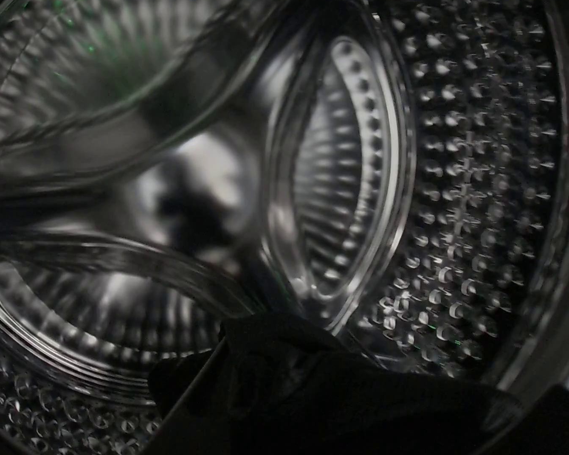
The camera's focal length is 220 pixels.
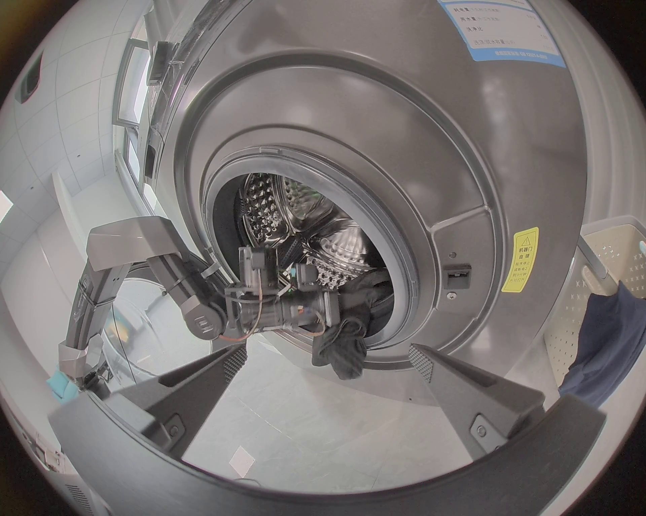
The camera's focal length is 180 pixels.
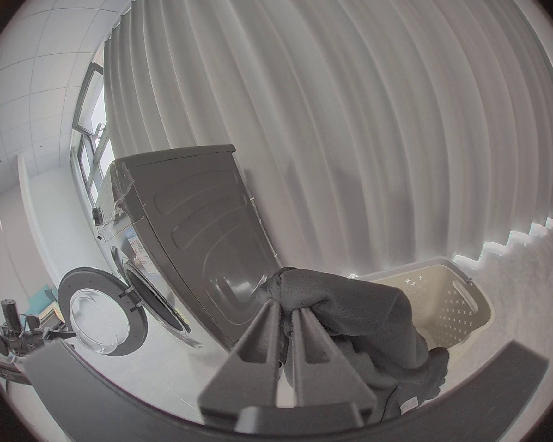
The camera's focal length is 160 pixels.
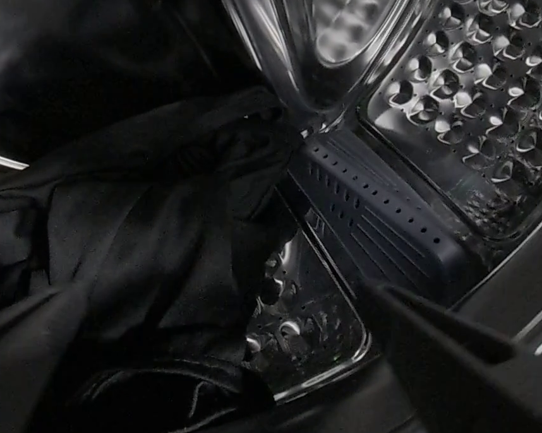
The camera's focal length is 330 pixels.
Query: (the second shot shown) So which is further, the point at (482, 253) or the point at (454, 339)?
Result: The point at (454, 339) is further away.
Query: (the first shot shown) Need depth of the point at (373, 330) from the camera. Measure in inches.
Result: Around 10.3 inches.
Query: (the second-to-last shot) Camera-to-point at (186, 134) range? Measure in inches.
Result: The camera is 28.4 inches from the point at (186, 134).
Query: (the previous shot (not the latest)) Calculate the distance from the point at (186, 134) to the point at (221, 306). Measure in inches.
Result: Somewhere around 31.9 inches.
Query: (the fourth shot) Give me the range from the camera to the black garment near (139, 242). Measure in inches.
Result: 6.3 inches.
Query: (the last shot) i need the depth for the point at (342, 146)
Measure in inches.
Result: I'd say 10.5 inches.
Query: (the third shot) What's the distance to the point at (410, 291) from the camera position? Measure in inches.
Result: Depth: 15.3 inches.
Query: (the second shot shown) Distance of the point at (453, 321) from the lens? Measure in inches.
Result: Approximately 5.6 inches.
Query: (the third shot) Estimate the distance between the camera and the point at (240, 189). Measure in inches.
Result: It's 21.1 inches away.
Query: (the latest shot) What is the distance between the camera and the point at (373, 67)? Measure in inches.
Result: Maybe 10.6 inches.
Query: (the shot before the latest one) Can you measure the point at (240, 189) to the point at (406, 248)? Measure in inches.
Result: The distance is about 29.3 inches.
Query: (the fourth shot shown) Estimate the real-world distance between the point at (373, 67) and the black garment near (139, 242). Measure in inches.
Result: It comes to 9.5 inches.
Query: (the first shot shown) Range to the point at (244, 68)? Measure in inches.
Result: 4.6 inches.
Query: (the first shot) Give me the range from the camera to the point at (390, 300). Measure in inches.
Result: Its depth is about 10.2 inches.
